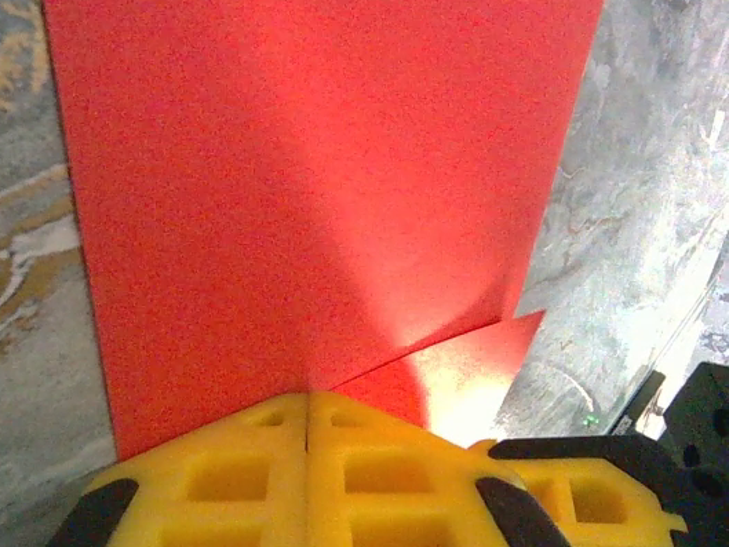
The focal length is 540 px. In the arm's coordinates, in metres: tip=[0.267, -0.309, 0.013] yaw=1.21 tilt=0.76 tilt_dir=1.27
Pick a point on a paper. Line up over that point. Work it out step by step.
Paper: pixel (316, 137)
Spot straight below the gripper: (296, 418)
Offset right in the picture ≈ 0.002 m
Offset up in the picture ≈ 0.050 m
Picture right, in the arm's axes = (cos(yaw), sin(yaw)) = (cos(1.21), sin(1.21)) = (0.353, 0.936)
Picture up, in the arm's axes = (-sin(yaw), cos(yaw)) = (-0.936, 0.353)
Move = offset right × picture right + offset up × picture up = 0.002 × (0.353, 0.936) + 0.050 × (-0.936, 0.353) = (-0.046, 0.020) m
New position = tip + move = (0.267, -0.309) + (-0.046, 0.020) = (0.221, -0.289) m
Distance to move = √((-0.046)² + 0.020²) = 0.050 m
Lined up before the move (within 0.02 m)? 0.050 ≥ 0.02, so no
